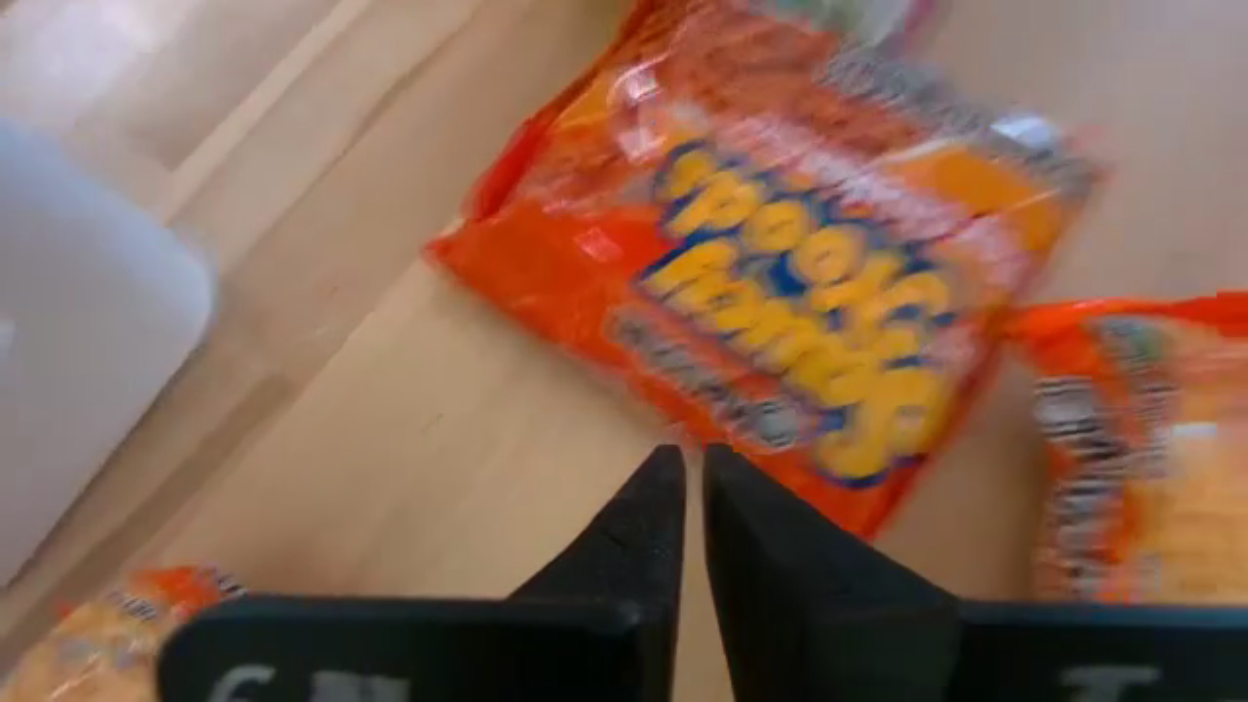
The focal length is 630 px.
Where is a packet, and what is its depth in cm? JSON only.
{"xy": [765, 223], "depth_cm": 15.6}
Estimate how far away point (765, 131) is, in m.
0.161
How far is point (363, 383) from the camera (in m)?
0.184
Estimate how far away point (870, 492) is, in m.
0.141
